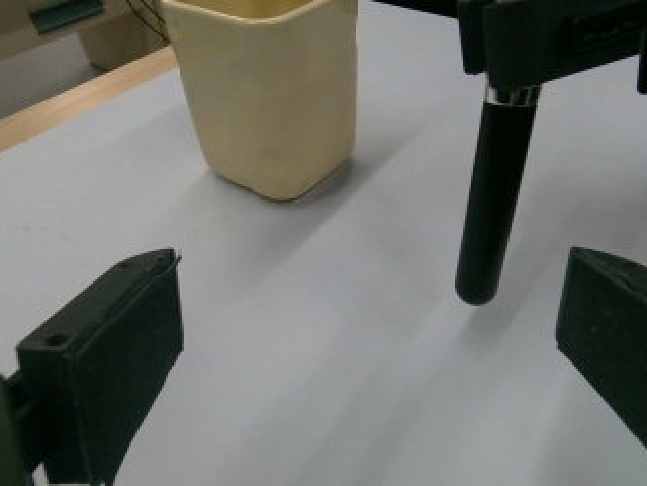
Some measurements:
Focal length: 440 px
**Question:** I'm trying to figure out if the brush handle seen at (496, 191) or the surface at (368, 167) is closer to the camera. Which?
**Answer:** the brush handle seen at (496, 191)

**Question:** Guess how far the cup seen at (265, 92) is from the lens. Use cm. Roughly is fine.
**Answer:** 21 cm

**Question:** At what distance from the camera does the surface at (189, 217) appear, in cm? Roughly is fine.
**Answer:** 26 cm

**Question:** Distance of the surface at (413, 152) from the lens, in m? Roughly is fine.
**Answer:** 0.30 m

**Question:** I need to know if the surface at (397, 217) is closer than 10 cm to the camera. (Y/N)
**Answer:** N

